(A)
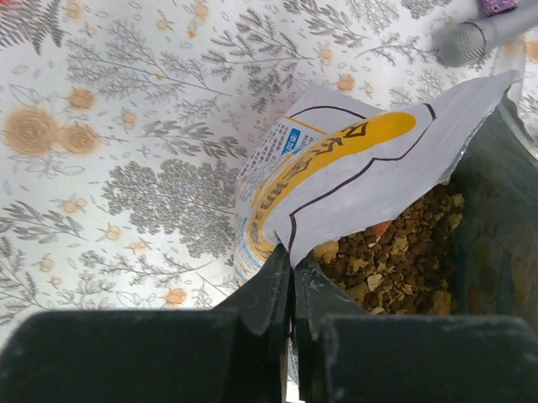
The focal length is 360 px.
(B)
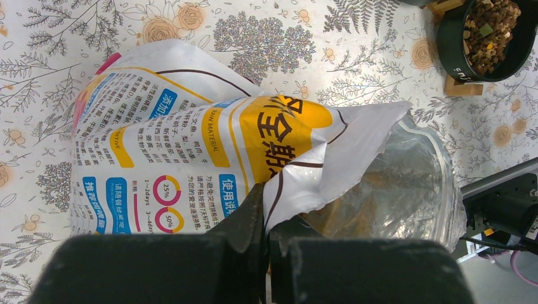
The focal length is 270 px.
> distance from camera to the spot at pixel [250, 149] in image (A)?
39.8 centimeters
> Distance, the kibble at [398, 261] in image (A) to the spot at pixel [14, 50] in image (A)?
38.9 centimeters
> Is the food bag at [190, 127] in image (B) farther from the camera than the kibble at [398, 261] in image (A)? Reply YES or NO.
NO
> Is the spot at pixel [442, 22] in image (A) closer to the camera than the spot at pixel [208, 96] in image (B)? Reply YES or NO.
NO
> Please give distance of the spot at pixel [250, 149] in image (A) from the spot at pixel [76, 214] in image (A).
18.8 centimeters
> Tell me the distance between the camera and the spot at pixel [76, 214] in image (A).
37.5 centimeters
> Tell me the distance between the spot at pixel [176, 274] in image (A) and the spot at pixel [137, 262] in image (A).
4.2 centimeters
